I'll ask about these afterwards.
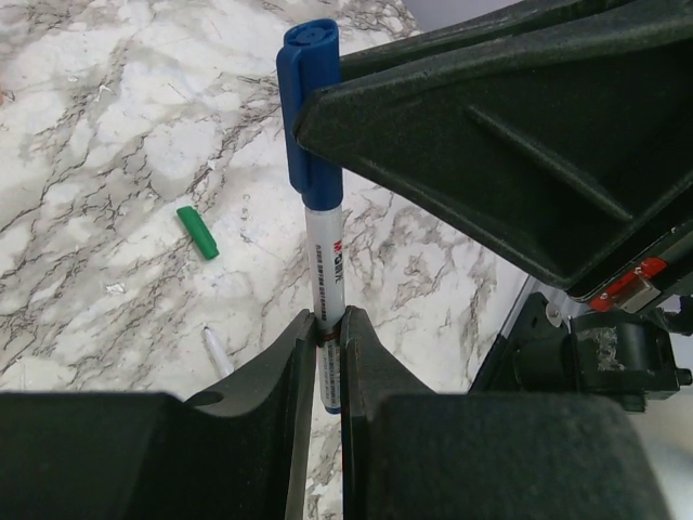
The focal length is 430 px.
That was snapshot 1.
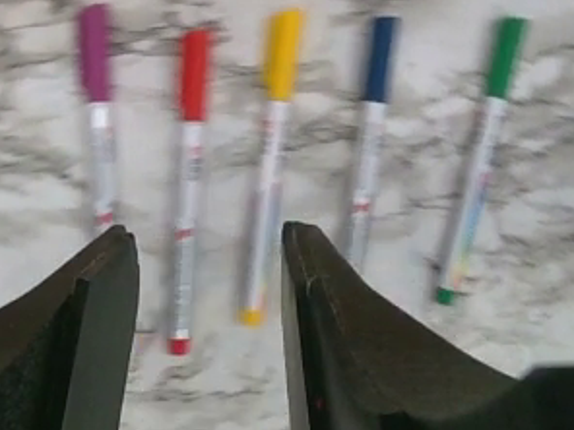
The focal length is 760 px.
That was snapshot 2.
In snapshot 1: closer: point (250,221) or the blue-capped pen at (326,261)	blue-capped pen at (326,261)
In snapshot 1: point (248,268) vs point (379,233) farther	point (379,233)
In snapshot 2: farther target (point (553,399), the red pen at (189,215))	red pen at (189,215)
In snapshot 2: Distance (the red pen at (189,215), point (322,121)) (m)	0.075
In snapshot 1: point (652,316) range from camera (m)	0.335
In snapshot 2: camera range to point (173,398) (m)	0.339
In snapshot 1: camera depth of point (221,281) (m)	0.314
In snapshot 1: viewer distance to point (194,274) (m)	0.305
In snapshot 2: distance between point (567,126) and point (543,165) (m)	0.023
